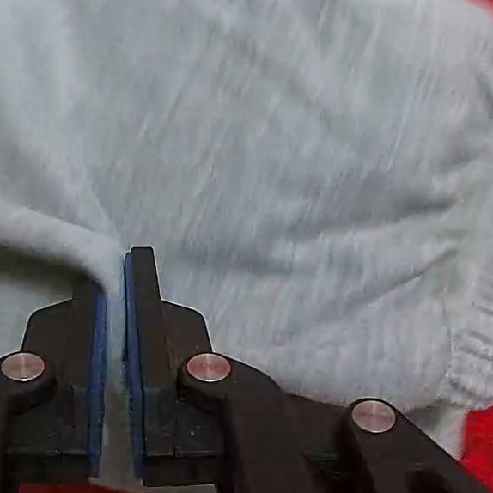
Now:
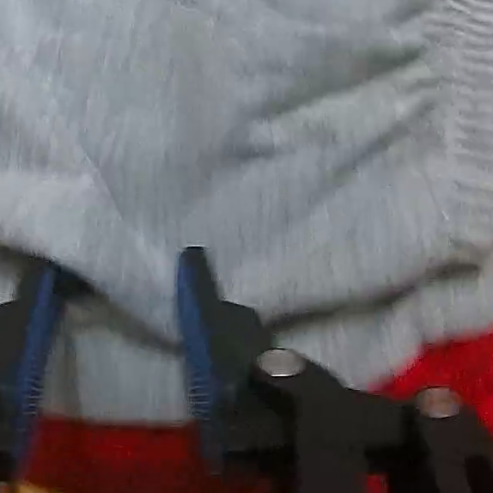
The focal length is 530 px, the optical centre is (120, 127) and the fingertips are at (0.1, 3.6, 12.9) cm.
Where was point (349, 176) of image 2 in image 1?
[363, 304]
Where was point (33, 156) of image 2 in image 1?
[61, 213]
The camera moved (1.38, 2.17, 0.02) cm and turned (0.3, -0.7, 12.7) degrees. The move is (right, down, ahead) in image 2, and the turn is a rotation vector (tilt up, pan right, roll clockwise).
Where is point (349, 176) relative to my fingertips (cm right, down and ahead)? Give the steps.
Same point in image 1: (363, 304)
Lens distortion: too large to triangulate
Depth ≈ 12.4 cm
Right of the camera ≈ 5.8 cm
Down from the camera ≈ 1.2 cm
From the fingertips = (right, down, depth) - fingertips = (5.8, 1.2, 12.4) - (0.1, 3.6, 12.9) = (5.7, -2.4, -0.5) cm
Between the fingers? no
